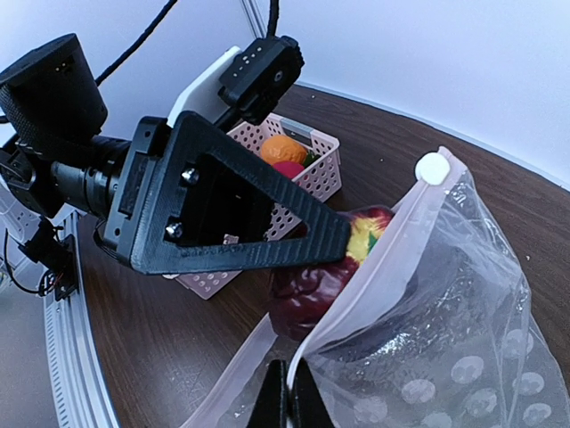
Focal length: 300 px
In camera coordinates, the surface at (362, 204) has a depth of 43.6 cm.
Seen from the camera, the surface at (545, 297) lies at a depth of 25.6 cm.
The depth of the surface at (82, 162) is 15.0 cm.
Out of the surface at (134, 259) and the surface at (491, 105), the one further from the camera is the surface at (491, 105).
The distance from the camera to the surface at (386, 37) comes out to 49.2 cm.
A string stretched from the surface at (134, 259) to the surface at (545, 297) would measure 40.1 cm.
The estimated depth of the surface at (531, 211) from the camera is 33.3 cm.
